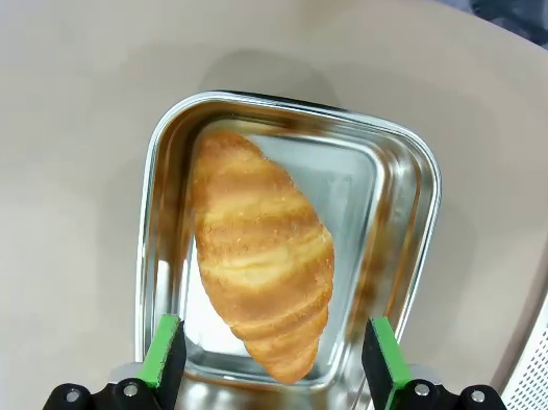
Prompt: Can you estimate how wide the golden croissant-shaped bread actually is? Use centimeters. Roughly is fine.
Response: 7 centimeters wide.

